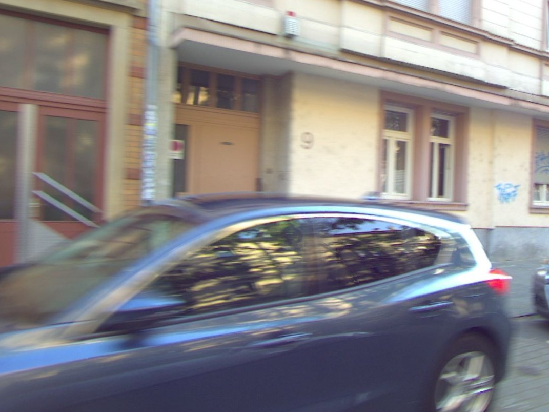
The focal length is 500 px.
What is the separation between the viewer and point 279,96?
8840 millimetres

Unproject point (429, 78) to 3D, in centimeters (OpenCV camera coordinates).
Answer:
(285, -225, 899)

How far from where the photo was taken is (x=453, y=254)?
125 inches

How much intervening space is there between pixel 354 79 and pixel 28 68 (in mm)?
5176

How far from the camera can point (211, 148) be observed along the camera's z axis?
8634mm

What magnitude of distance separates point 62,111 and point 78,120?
0.22 m

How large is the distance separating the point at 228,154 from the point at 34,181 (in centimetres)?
301

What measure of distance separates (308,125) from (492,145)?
4.73 metres

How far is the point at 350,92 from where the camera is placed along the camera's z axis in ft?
29.9

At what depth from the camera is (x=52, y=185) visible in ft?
23.4

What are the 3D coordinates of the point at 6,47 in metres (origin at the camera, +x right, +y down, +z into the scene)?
(-3.39, -1.94, 6.83)

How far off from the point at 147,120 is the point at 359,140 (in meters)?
3.88

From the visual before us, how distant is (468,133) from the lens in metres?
10.6

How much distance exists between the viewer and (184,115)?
8.46 meters

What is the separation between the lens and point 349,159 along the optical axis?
29.9 feet

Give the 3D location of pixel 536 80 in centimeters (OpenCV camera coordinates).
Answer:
(619, -286, 1129)

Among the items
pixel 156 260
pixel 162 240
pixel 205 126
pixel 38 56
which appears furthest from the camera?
pixel 205 126

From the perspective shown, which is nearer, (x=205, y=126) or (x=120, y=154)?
(x=120, y=154)

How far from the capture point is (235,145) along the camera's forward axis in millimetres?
8855

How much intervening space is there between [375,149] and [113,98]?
15.2 feet

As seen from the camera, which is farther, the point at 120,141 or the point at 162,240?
the point at 120,141

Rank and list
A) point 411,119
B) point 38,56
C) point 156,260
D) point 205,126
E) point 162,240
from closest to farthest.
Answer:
point 162,240 < point 156,260 < point 38,56 < point 205,126 < point 411,119
